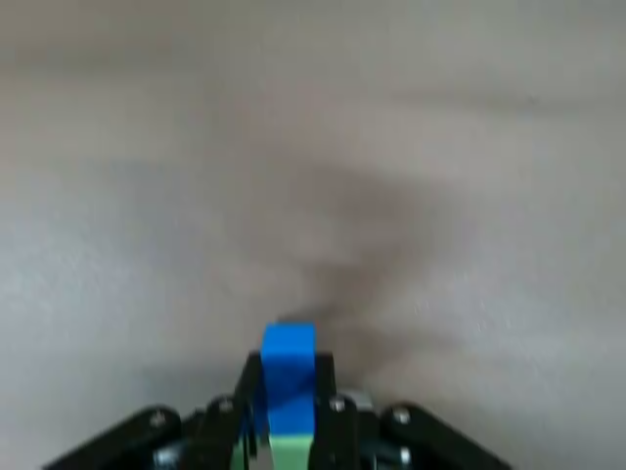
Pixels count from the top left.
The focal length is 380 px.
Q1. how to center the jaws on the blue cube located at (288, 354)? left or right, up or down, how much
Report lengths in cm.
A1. 0.0 cm left and 1.5 cm up to line up with the blue cube located at (288, 354).

